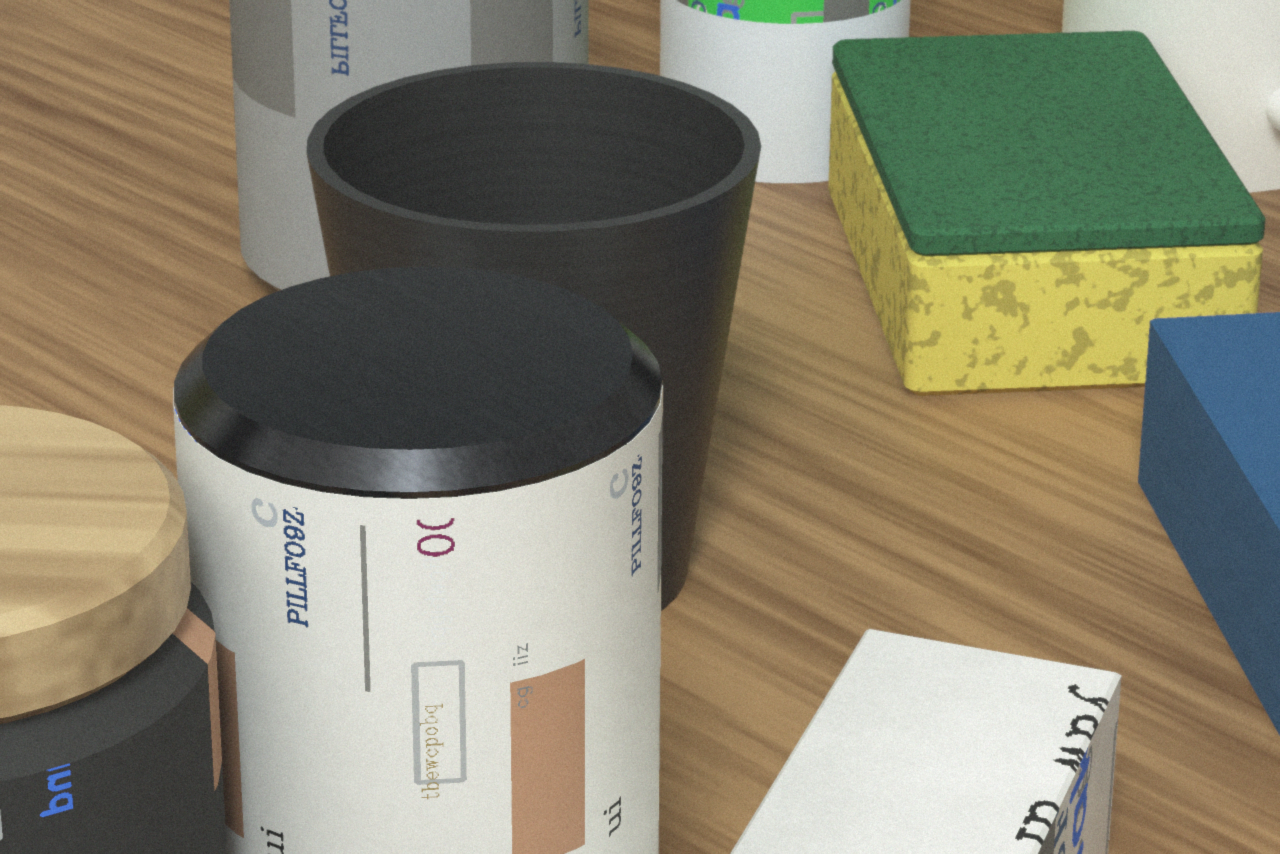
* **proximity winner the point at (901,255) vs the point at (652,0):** point at (901,255)
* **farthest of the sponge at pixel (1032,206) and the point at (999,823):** sponge at pixel (1032,206)
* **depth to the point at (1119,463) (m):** 0.734
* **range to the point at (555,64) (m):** 0.689
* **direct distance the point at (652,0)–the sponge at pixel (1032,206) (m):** 0.248
